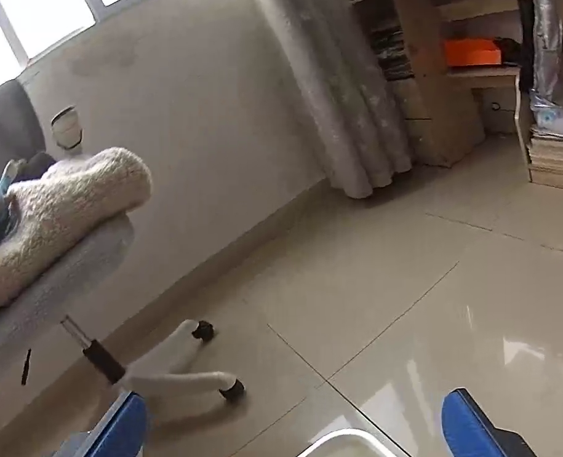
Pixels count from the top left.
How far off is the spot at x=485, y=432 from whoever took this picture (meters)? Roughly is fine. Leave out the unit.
0.08
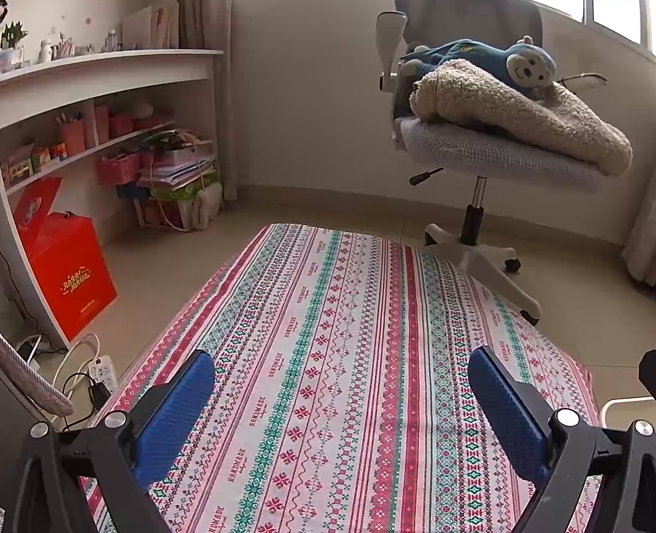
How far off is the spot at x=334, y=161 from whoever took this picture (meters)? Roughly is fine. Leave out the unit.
1.32
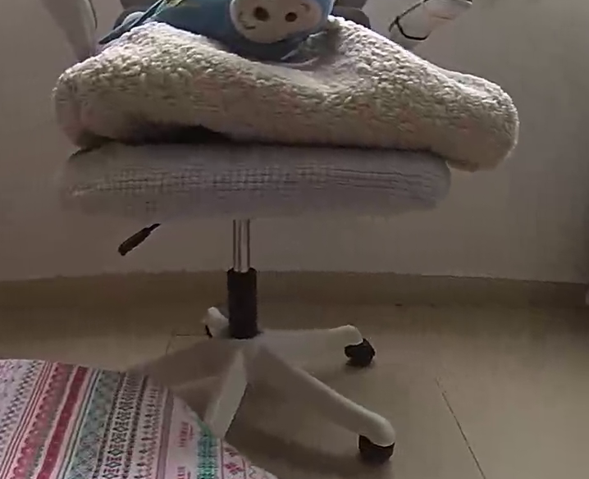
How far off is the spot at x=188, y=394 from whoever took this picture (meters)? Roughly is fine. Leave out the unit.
0.81
